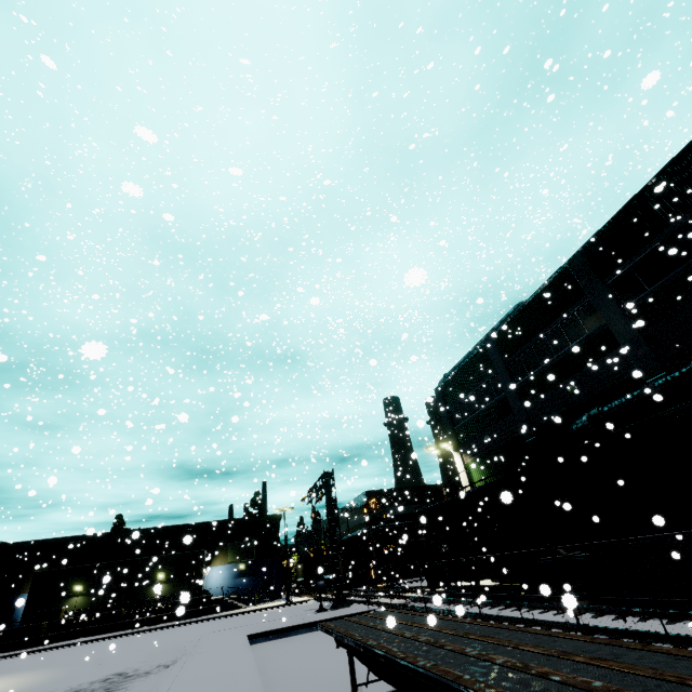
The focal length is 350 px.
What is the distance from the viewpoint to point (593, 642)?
4.04m

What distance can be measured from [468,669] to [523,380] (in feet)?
69.4

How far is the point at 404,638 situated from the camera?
229 inches

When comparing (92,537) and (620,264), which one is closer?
(620,264)

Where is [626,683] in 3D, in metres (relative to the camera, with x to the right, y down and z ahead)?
(2.34, 2.82, 2.89)

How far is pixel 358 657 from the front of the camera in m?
7.20

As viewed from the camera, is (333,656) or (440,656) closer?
(440,656)

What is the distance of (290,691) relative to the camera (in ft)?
32.5

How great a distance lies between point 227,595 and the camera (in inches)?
1850

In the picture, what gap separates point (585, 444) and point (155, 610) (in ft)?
148

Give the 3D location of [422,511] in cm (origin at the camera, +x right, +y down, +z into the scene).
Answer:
(526, 1146, 2389)

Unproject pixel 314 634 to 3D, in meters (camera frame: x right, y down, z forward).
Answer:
(-1.71, 15.49, 18.59)

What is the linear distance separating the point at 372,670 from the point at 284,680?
22.6 feet

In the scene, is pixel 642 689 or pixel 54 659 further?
pixel 54 659

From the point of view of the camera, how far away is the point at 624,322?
1642 cm

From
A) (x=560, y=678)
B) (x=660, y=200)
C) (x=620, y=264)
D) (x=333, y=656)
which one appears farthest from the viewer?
(x=620, y=264)

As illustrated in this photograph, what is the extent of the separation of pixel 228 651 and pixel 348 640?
11.9 m

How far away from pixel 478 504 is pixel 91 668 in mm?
21597

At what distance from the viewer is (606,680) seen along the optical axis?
3.01 meters

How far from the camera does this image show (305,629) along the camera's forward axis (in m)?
20.5

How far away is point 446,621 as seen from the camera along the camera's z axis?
670cm

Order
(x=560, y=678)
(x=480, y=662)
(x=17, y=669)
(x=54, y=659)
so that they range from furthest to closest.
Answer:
1. (x=54, y=659)
2. (x=17, y=669)
3. (x=480, y=662)
4. (x=560, y=678)

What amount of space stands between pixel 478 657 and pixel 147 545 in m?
57.1
